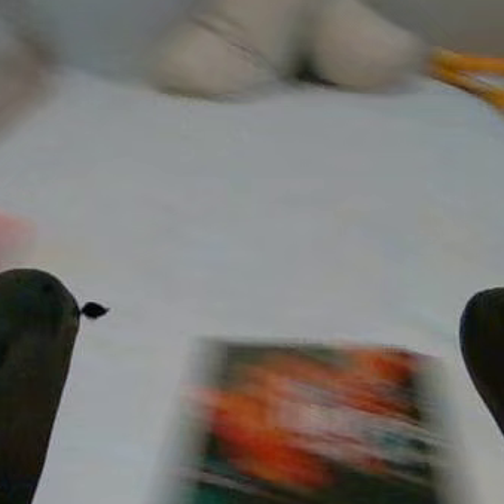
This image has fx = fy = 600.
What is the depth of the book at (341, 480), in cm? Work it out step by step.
True span ≈ 13.2 cm
Edge pixels: (188, 480), (436, 480)
Span in the image = 436 - 188 = 248 px
Depth = focal length × true span / span in the image = 600 × 13.2 / 248 = 31.9 cm
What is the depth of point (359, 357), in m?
0.407
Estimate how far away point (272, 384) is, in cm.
38.5
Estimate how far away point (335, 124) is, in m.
0.911
